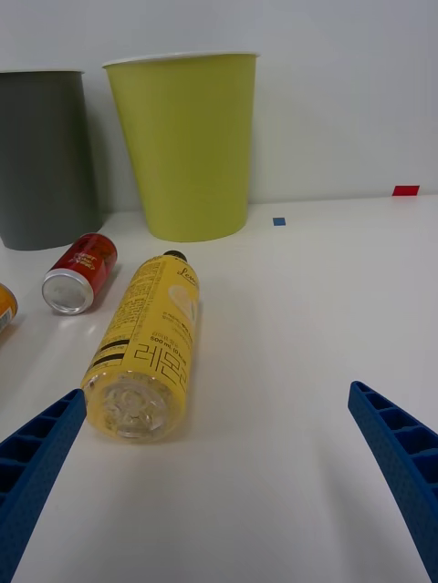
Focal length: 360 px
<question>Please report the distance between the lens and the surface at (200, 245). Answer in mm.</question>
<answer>About 511 millimetres from the camera.</answer>
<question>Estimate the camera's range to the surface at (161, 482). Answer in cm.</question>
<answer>Somewhere near 20.7 centimetres.</answer>
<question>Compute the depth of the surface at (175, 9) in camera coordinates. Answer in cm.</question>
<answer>I'd estimate 50.7 centimetres.</answer>
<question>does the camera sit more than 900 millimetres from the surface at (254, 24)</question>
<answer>no</answer>
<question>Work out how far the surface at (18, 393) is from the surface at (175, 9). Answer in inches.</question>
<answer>approx 21.5 inches</answer>
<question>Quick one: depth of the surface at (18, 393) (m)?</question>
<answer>It's 0.276 metres away.</answer>
